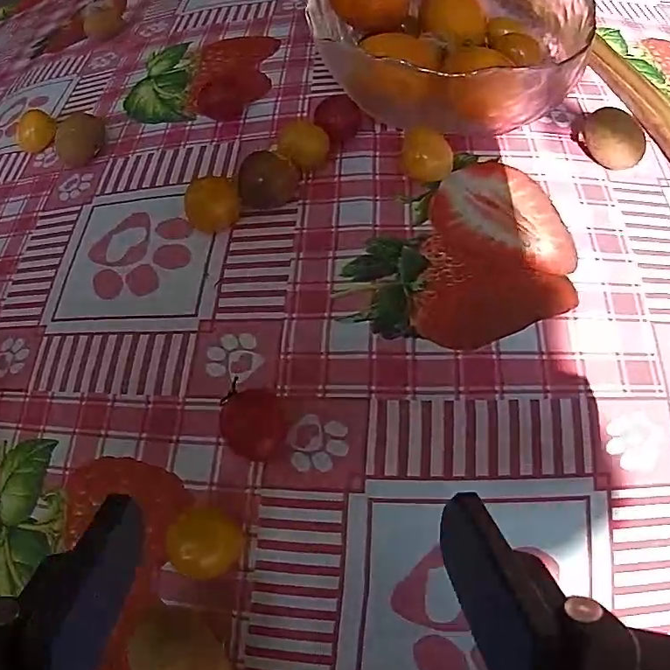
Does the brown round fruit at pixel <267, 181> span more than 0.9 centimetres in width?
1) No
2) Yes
2
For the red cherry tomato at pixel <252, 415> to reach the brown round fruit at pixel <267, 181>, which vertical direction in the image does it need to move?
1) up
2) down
1
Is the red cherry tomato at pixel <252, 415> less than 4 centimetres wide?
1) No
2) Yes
2
